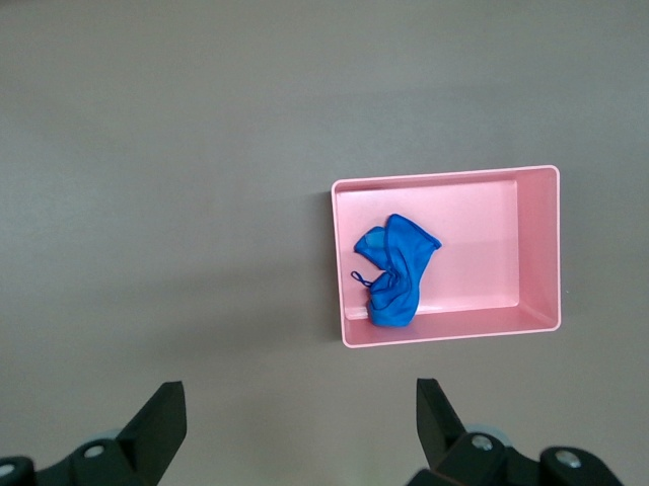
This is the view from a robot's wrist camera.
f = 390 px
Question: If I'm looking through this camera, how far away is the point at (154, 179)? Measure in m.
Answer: Roughly 0.632 m.

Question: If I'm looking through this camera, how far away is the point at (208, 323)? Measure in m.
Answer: Roughly 0.661 m.

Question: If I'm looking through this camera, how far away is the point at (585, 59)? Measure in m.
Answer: Roughly 0.620 m.

